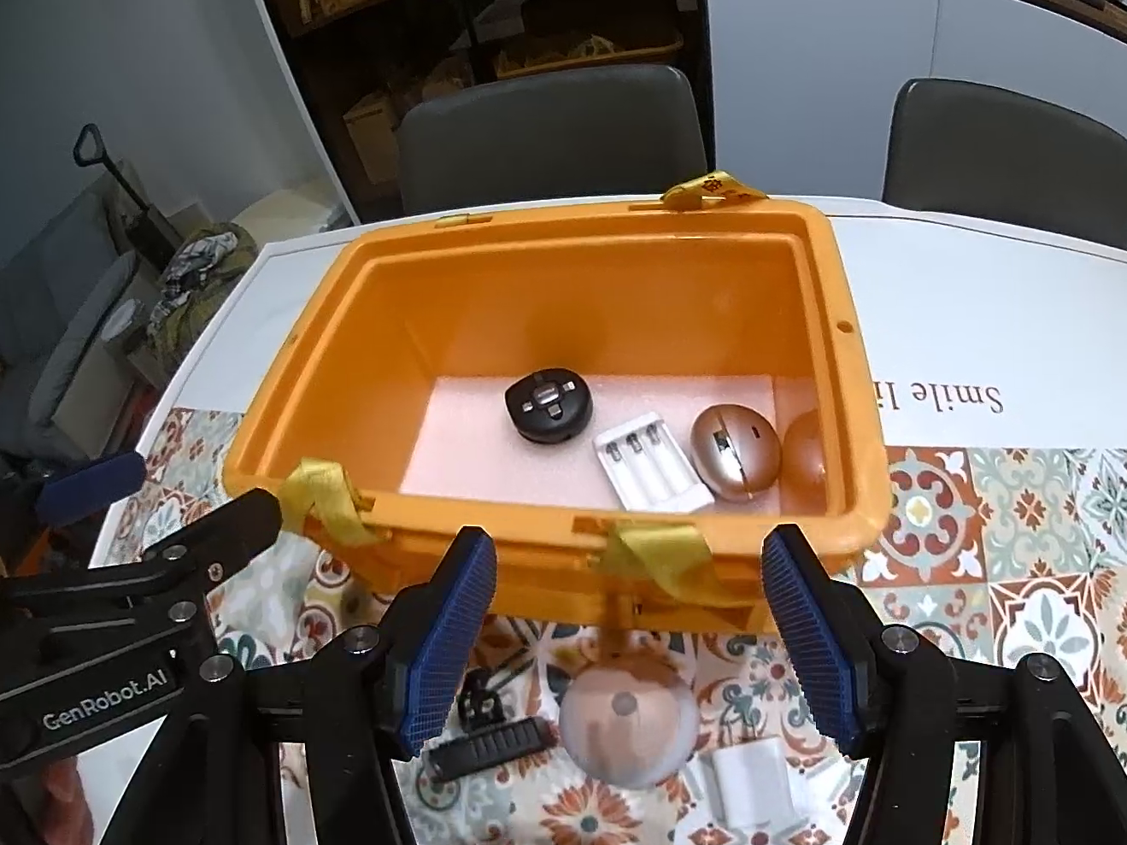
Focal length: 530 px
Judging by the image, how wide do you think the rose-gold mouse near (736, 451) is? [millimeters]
51

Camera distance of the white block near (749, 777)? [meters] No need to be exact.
0.21

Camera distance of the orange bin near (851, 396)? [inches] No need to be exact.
7

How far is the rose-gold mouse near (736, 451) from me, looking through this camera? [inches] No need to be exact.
12

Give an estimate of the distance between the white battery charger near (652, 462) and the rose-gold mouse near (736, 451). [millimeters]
54

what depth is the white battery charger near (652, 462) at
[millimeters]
323

